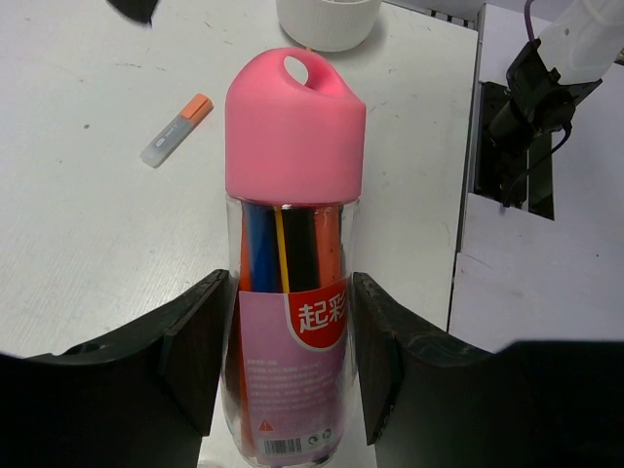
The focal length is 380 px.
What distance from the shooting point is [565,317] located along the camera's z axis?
0.457 m

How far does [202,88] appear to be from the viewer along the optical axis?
513mm

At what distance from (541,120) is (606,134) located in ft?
0.785

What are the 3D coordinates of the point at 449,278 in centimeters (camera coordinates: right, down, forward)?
(17.4, 4.9, 45.7)

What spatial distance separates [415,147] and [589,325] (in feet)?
1.005

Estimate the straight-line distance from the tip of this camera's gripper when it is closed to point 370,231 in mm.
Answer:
329

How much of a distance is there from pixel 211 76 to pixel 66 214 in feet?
0.846

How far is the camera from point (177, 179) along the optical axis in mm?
457

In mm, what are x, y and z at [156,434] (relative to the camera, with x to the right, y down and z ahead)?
(-29, 38, 74)

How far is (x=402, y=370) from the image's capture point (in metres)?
0.063

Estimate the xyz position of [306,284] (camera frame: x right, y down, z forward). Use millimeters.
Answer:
(1, 14, 113)

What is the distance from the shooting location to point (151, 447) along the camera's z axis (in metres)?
0.074

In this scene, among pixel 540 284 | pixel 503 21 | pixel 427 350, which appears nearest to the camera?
pixel 427 350

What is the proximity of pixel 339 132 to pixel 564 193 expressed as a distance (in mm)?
557

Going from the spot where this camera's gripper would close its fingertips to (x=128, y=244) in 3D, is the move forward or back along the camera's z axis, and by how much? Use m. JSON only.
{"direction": "forward", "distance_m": 0.270}

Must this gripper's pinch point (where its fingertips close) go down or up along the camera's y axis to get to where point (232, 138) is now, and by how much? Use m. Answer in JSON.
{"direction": "up", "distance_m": 0.044}

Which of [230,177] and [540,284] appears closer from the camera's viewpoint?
[230,177]

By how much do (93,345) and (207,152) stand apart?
42.6 cm

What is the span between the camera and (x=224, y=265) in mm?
425

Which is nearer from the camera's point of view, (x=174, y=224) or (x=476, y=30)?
(x=174, y=224)

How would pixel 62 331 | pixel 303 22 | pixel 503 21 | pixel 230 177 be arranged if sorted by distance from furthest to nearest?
1. pixel 503 21
2. pixel 303 22
3. pixel 62 331
4. pixel 230 177

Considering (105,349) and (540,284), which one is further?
(540,284)

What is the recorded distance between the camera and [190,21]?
556mm

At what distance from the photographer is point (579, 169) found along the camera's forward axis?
0.552m

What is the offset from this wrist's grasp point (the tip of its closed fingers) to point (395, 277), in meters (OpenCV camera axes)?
(0.111, 0.030, 0.298)

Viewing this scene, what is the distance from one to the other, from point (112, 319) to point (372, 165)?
0.356 meters

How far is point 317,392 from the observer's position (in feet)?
0.391
